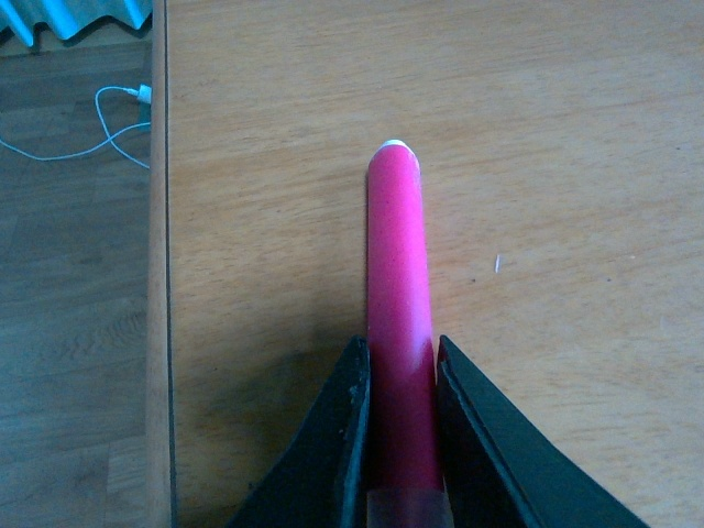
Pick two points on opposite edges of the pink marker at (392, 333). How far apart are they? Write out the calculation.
Real span ~ 1.5 cm
Endpoints: (367, 333), (431, 333)
Apparent span = 431 - 367 = 64 px
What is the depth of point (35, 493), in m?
0.557
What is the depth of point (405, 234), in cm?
11.8
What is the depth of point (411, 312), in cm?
10.3
